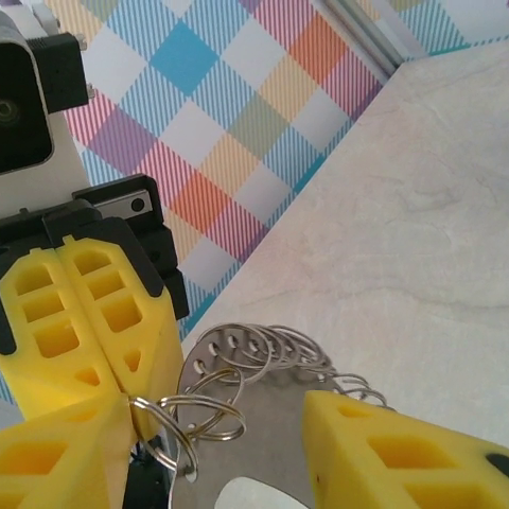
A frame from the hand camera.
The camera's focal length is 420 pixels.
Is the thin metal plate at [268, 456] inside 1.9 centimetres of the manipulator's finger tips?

Nope

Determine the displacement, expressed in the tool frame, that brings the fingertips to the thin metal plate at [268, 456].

1.7 centimetres to the right, 3.6 centimetres down and 1.7 centimetres forward

